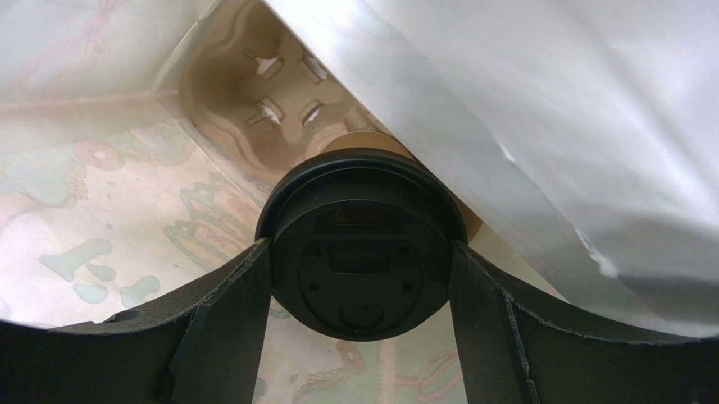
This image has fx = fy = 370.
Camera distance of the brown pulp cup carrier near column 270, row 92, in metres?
Around 0.223m.

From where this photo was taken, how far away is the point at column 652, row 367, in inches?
Around 1.8in.

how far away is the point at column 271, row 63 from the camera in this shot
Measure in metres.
Around 0.215m.

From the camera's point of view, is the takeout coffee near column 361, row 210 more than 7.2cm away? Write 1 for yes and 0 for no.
1

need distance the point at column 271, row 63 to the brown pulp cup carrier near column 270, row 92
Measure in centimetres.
Around 1.7cm.

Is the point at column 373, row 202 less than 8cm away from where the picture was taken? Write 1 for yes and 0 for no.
0

